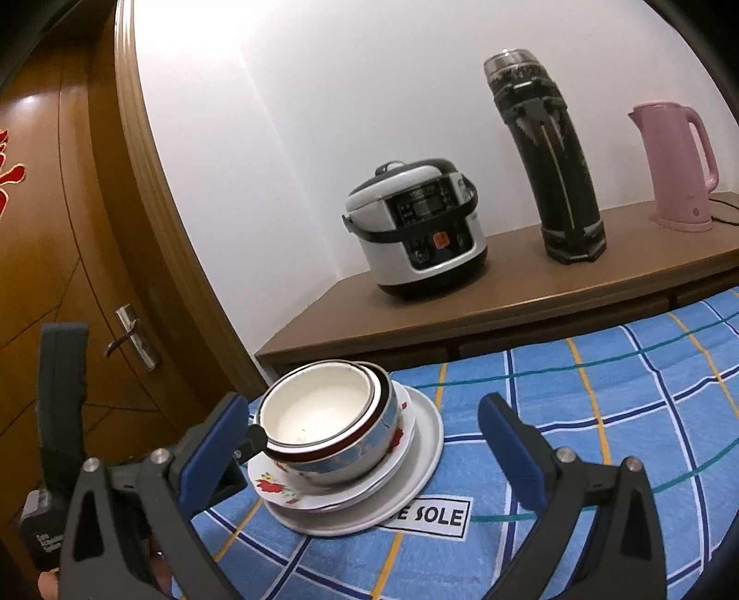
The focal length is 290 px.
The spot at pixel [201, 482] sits 66 millimeters from the camera.
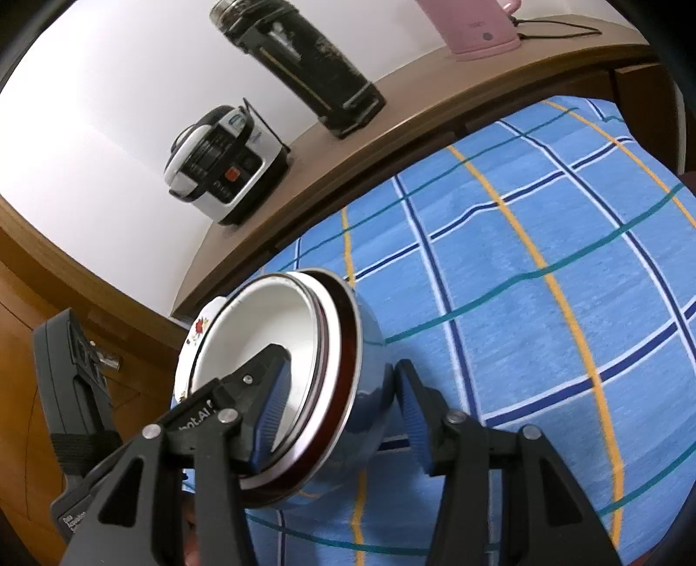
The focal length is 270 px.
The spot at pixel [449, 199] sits 223 millimeters from the camera.
